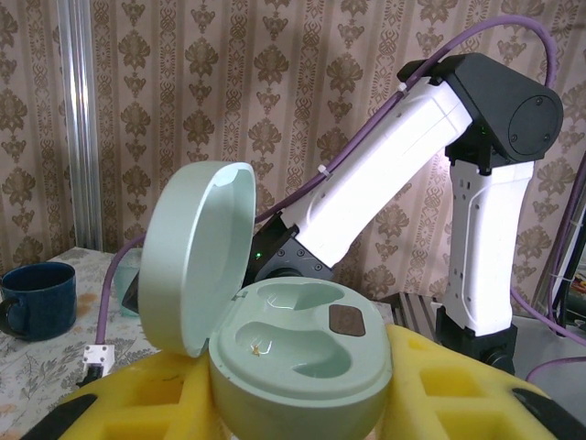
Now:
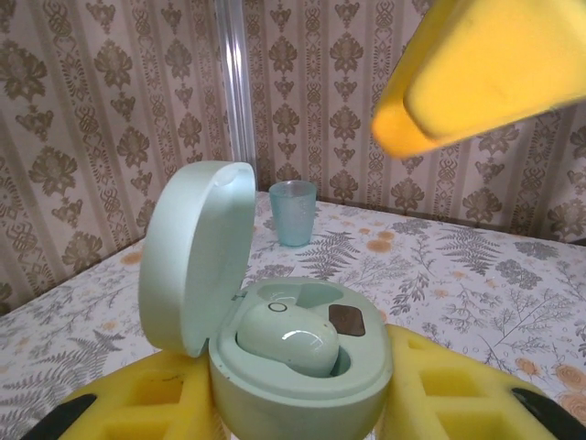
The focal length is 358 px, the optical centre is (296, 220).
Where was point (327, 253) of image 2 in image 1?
hidden
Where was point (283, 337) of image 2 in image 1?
moved
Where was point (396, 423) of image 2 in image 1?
on the gripper
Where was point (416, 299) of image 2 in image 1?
hidden
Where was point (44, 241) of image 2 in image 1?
out of view
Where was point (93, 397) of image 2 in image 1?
on the gripper
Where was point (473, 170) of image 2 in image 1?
hidden
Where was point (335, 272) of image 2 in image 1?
hidden
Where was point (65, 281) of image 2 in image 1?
out of view
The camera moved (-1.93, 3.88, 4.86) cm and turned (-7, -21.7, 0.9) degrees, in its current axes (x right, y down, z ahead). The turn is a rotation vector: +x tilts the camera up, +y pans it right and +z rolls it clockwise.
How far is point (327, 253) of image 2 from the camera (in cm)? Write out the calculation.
Match in image 1: hidden, so can't triangulate
Estimated depth ≈ 58.5 cm
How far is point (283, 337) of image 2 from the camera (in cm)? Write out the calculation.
Match in image 1: it moved, so can't triangulate
Estimated depth ≈ 6.9 cm
